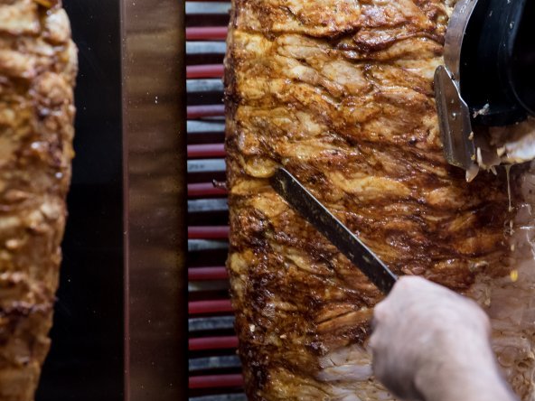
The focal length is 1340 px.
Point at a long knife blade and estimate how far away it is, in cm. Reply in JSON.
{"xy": [333, 229], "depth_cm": 99.1}
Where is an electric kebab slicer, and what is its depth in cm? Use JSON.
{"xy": [519, 90], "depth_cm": 95.3}
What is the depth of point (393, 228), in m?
1.00
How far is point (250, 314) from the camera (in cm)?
104.8
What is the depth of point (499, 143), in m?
0.98
